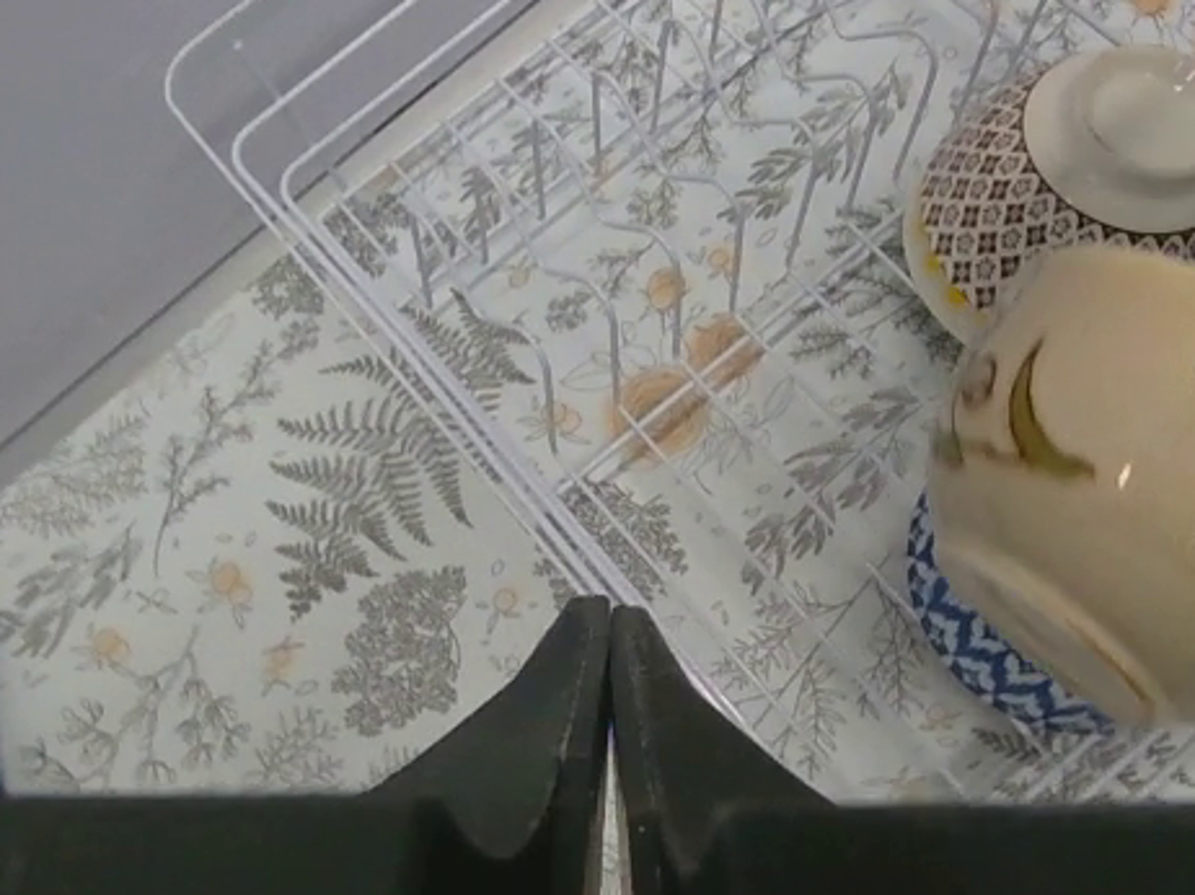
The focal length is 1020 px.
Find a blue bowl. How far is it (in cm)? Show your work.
Location: (976, 650)
Edges: (907, 547), (1061, 732)
Size in the image = √((1061 − 907)² + (732 − 547)²) = 241 px
Physical size ≈ 8.0 cm
Depth = focal length × physical size / size in the image = 1020 × 8.0 / 241 = 33.9 cm
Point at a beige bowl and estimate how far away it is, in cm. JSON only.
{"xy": [1152, 441], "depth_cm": 18.2}
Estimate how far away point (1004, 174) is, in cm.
34.2
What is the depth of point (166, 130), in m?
0.420
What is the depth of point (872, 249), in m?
0.407
